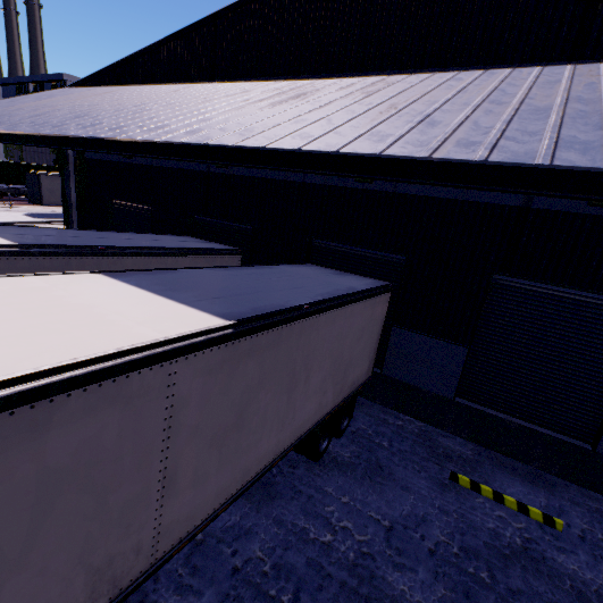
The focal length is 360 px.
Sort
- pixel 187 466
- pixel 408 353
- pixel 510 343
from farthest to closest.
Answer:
pixel 408 353, pixel 510 343, pixel 187 466

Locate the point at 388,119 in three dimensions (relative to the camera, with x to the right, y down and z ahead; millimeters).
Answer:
(1134, -2383, 4899)

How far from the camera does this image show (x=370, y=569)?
19.8 feet

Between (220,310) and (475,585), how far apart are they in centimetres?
624

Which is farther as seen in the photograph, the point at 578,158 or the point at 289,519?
the point at 289,519

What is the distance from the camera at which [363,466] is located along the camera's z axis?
8.57m

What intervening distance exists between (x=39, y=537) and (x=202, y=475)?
1905mm

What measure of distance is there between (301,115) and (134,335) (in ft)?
14.1

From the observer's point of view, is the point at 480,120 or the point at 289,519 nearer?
the point at 480,120

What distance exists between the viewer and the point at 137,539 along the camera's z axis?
3579 mm

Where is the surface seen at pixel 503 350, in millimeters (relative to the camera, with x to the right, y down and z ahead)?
(4949, 1214, 9248)

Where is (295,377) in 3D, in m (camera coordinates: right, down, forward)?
(-0.11, 1.26, 5.96)

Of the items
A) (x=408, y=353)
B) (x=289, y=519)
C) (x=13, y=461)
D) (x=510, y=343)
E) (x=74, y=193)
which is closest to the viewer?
(x=13, y=461)

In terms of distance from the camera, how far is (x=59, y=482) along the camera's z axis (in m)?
2.63

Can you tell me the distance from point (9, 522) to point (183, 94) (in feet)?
32.0

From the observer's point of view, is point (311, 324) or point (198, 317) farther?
point (311, 324)

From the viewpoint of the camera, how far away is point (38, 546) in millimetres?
2609

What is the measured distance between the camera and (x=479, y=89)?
6036 mm

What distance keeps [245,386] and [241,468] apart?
4.53 ft

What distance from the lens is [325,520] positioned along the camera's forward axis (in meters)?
6.81

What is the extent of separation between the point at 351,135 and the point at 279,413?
413cm

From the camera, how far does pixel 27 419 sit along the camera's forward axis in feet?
7.59

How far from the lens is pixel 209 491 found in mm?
4538
